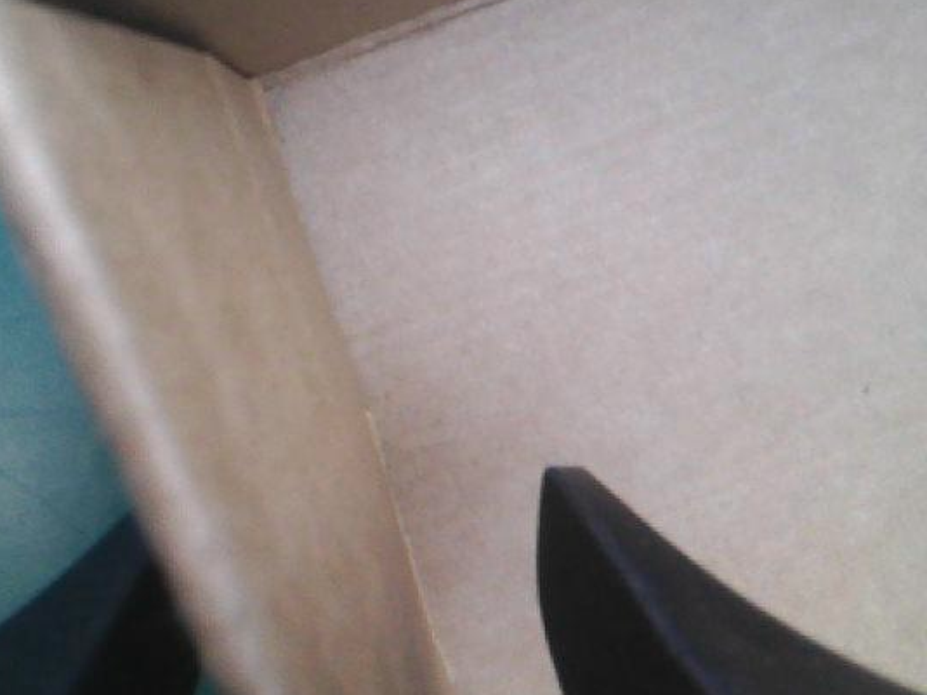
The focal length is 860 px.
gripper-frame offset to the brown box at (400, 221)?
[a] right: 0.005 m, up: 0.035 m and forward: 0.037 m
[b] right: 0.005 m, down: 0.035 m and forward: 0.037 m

[a]

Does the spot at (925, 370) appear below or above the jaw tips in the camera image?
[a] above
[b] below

[a]

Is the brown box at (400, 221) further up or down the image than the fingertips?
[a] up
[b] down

[a]

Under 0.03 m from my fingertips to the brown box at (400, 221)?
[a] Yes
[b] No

[b]

